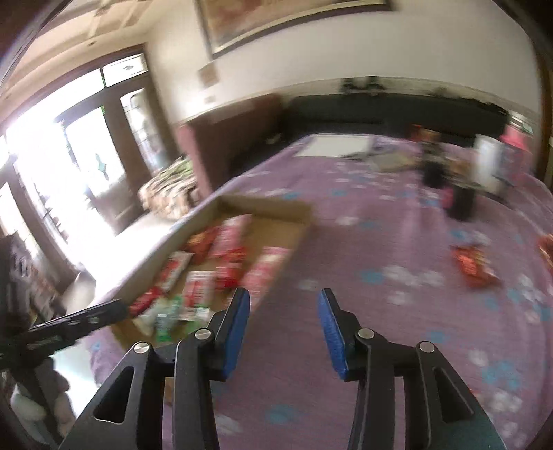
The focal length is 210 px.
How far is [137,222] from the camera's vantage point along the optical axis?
7.815 feet

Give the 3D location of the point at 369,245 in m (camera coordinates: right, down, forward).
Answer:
(0.115, 0.009, 0.264)

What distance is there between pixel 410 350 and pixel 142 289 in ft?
1.130

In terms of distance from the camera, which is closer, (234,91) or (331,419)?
(331,419)

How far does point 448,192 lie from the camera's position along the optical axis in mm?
254

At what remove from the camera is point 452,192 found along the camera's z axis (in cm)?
24.2

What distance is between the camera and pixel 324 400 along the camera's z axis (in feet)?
0.460

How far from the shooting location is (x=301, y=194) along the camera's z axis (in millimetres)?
396

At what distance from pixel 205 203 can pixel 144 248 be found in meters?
1.855

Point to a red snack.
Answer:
(472, 263)

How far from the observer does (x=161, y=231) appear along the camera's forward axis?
1.996 metres

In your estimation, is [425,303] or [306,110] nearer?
[425,303]

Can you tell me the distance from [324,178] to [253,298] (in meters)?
0.308

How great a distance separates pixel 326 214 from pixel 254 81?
6.750ft

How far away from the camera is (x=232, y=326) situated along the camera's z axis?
8.4 centimetres

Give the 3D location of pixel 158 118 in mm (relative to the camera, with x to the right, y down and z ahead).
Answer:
(-1877, -1818, 2455)

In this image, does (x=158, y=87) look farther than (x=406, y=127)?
Yes

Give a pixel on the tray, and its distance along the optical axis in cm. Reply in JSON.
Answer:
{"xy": [277, 204], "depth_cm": 33.1}

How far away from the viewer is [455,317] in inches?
6.17
